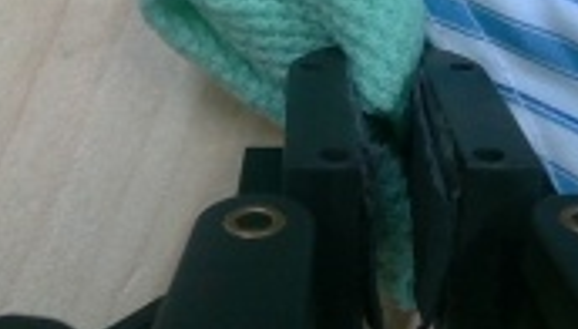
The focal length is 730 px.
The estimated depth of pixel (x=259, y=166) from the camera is 8.9cm.
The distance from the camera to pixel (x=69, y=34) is 12.1cm.
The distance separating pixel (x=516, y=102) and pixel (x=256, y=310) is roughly 5.6cm.
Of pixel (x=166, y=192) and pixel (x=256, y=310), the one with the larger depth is pixel (x=166, y=192).
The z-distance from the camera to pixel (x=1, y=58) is 12.0cm.
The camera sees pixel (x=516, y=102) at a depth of 10.2cm.
